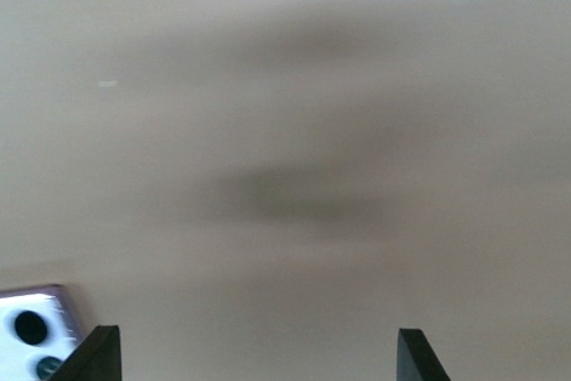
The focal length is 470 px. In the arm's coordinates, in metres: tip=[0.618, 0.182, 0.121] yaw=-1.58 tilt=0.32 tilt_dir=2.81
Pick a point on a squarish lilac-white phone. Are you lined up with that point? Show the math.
Squarish lilac-white phone: pixel (21, 333)
Going straight down, the gripper lands at: (294, 180)
Error right in the image ≈ -0.195 m
Error up in the image ≈ -0.118 m
Image right, in the arm's axes = (cos(yaw), sin(yaw)) = (cos(-1.58), sin(-1.58)) = (-0.009, -1.000)
Image up, in the arm's axes = (-sin(yaw), cos(yaw)) = (1.000, -0.009)
Move = error right * image right + error up * image up = -0.195 * (-0.009, -1.000) + (-0.118) * (1.000, -0.009) = (-0.116, 0.196) m
New position = tip + move = (0.618, 0.182) + (-0.116, 0.196) = (0.502, 0.378) m
Distance to move = sqrt((-0.116)^2 + 0.196^2) = 0.228 m
Lined up (within 0.02 m)? 0.228 >= 0.02, so no
